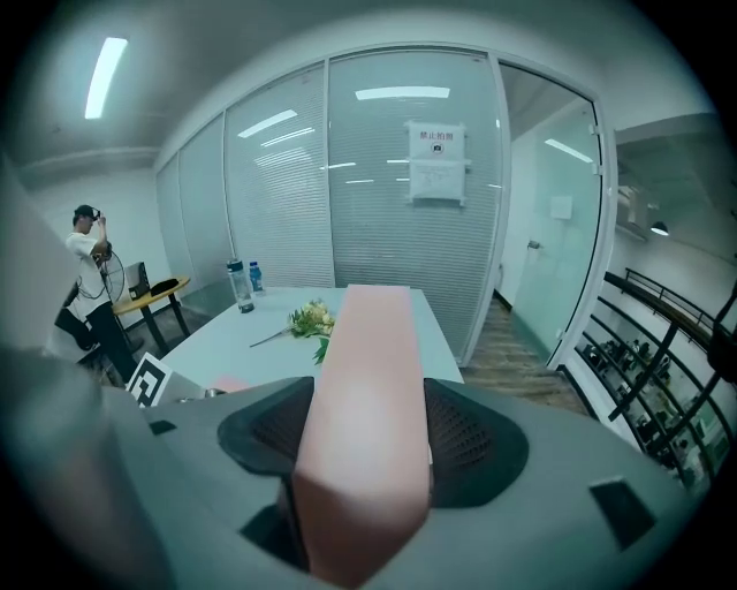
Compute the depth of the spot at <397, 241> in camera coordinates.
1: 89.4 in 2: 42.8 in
2: 42.8 in
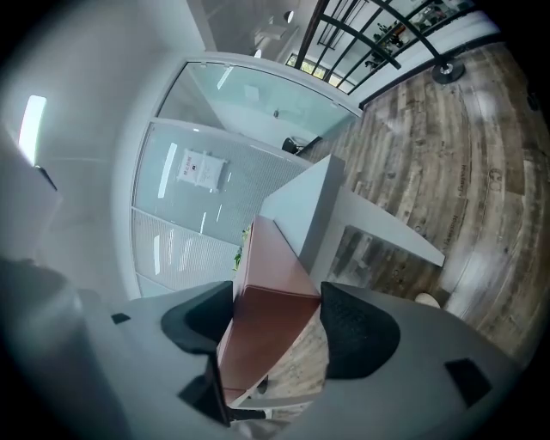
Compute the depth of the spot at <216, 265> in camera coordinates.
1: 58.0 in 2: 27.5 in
1: 58.0 in
